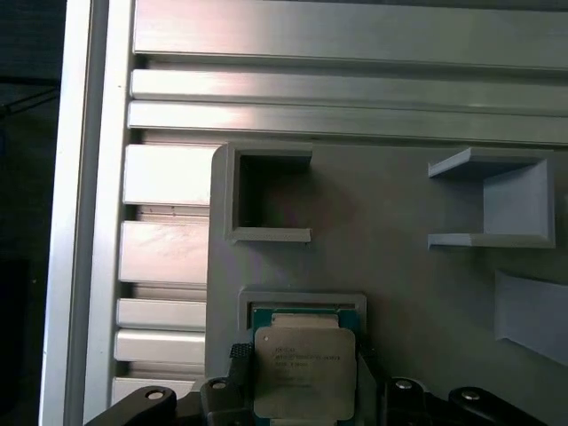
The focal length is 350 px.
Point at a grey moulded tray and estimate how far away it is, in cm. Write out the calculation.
Location: (516, 177)
Edges: (491, 246), (492, 148)
Span in the image = sqrt((492 - 491)**2 + (246 - 148)**2) = 98 px
True span ~ 3.8 cm
Distance = focal length * true span / span in the image = 350 * 3.8 / 98 = 13.6 cm
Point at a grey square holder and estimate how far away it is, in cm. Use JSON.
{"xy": [255, 164], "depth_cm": 15.6}
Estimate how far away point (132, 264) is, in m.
0.18
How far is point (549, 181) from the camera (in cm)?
13.3
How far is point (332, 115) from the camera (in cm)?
18.3
